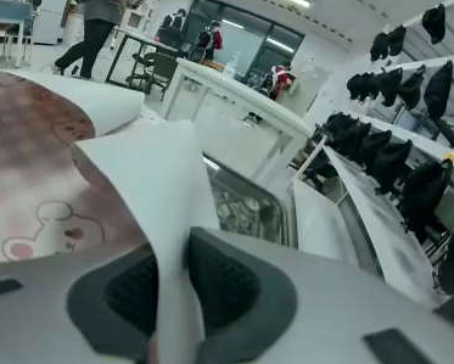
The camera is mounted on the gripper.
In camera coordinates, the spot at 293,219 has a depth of 170.0 cm.
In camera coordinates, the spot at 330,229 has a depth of 155.4 cm.
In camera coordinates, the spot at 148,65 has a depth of 174.0 cm.
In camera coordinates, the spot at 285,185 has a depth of 218.5 cm.
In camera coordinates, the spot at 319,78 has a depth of 377.6 cm.
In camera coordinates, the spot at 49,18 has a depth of 144.2 cm.
